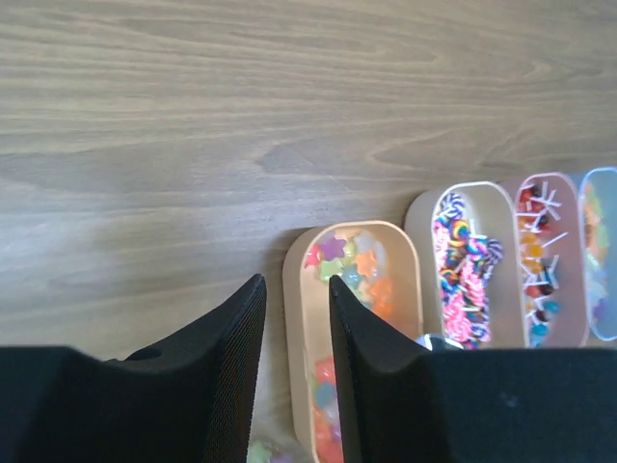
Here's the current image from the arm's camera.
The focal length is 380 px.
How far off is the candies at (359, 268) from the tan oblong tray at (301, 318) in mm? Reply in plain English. That's roughly 76 mm.
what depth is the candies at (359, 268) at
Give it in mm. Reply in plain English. Somewhere near 314 mm.
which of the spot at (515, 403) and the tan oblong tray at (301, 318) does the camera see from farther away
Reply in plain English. That would be the tan oblong tray at (301, 318).
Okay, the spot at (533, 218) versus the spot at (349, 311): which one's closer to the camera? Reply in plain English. Closer: the spot at (349, 311)
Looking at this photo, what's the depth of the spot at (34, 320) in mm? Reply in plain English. Somewhere near 226 mm.
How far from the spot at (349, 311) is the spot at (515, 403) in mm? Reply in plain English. Approximately 74 mm.
